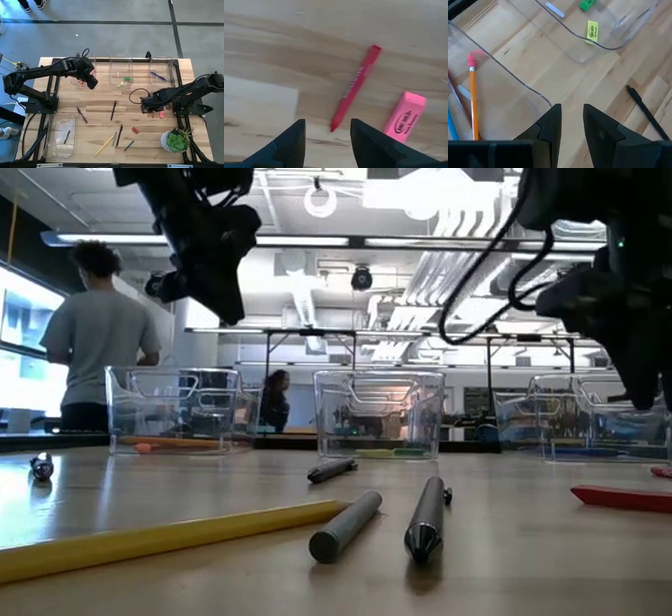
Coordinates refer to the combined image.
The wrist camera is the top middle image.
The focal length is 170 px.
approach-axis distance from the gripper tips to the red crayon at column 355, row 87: 5.4 cm
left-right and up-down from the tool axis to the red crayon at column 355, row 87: Right by 2.7 cm, then up by 0.8 cm
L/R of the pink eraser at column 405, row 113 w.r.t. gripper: Right
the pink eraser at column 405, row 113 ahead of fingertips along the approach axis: 5.0 cm
